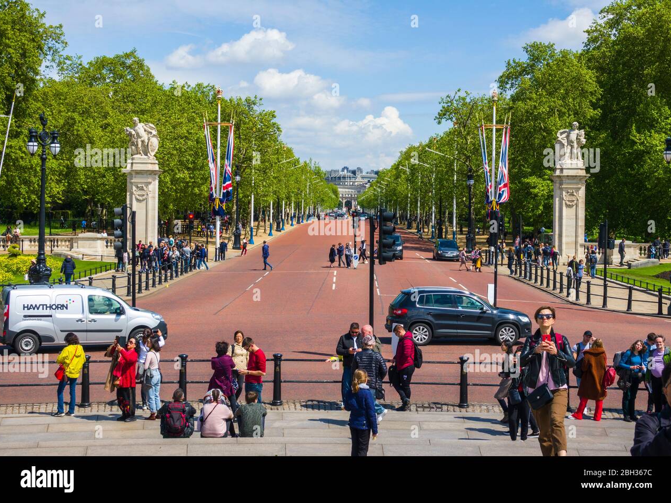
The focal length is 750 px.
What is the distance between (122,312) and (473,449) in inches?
457

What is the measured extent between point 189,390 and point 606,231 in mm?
19977

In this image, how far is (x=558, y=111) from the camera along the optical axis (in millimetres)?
61262

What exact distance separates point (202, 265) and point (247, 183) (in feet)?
86.0

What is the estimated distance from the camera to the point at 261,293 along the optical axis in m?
31.7

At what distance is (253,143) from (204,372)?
55.8 meters

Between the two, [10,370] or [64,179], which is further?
[64,179]

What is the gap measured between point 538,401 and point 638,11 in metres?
63.8

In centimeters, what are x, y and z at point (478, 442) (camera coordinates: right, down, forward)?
(201, 268, 1049)

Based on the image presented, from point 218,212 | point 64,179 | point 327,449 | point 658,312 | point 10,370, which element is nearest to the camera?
point 327,449

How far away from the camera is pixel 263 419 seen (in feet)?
34.1

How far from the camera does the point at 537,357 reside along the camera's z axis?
7.95m

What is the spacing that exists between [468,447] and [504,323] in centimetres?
1038

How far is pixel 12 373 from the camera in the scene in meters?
15.8

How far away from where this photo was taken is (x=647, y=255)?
5010 cm

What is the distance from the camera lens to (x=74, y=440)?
10512 mm

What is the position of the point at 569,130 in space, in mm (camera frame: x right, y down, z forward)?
(15687, -8109, 50265)

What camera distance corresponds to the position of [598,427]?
11894 mm

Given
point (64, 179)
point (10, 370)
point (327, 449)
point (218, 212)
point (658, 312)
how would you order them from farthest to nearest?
point (64, 179) → point (218, 212) → point (658, 312) → point (10, 370) → point (327, 449)

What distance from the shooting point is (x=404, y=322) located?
1995 cm

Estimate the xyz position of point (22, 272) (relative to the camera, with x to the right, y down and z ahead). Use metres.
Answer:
(-15.34, 1.05, 36.77)

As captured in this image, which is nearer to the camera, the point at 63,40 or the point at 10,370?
the point at 10,370

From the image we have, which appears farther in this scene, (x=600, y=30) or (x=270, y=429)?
(x=600, y=30)
